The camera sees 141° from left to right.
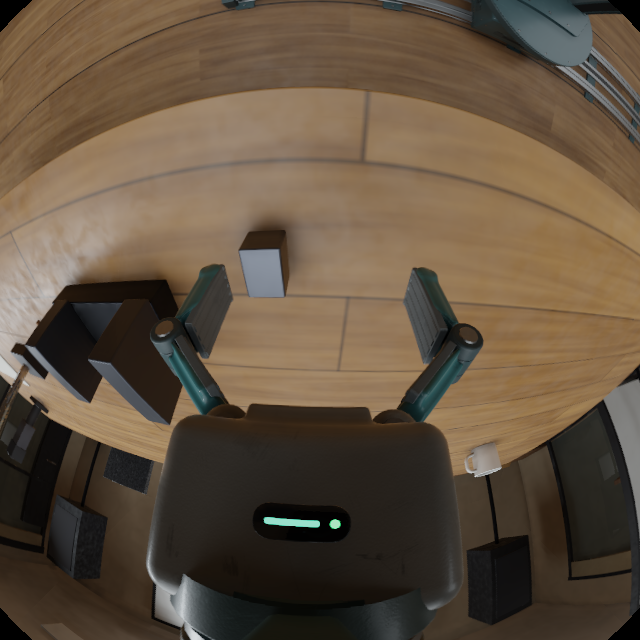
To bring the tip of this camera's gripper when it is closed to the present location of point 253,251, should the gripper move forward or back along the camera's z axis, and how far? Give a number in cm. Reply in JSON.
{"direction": "forward", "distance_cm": 3.1}

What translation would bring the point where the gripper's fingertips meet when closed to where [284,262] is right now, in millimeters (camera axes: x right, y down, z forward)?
(-25, -21, 49)

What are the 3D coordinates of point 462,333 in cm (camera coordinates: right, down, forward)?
(5.6, 0.5, 9.1)

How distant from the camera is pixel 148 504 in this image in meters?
2.712

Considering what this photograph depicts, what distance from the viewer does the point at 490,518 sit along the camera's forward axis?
8.617 ft

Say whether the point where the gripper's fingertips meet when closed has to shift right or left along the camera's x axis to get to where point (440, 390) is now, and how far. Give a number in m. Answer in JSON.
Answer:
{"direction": "right", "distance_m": 0.044}

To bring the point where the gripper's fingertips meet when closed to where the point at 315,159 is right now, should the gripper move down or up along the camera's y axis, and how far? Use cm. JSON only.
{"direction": "up", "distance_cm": 8.5}

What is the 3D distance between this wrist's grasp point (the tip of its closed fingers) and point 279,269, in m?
0.052

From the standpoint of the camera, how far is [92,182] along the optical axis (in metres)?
0.140

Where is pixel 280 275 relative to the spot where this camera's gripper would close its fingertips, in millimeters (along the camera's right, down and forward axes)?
(-27, -11, 45)

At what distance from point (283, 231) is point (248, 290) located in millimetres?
51

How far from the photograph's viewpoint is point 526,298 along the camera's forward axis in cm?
22.2

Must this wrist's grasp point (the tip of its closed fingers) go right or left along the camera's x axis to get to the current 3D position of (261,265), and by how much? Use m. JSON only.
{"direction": "left", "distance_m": 0.039}

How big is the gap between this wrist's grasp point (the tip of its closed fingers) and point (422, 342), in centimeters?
6.1

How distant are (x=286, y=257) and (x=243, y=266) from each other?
0.115 ft

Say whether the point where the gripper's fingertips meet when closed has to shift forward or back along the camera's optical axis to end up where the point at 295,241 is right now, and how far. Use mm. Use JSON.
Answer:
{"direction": "forward", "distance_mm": 58}

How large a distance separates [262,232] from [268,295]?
0.157ft

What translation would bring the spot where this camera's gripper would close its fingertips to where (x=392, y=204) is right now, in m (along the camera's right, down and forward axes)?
(0.053, -0.063, 0.034)

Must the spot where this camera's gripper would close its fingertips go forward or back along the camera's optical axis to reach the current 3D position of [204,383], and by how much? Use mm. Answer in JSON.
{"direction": "back", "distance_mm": 58}

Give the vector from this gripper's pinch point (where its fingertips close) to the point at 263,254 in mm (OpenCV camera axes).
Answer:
(-37, -24, 33)
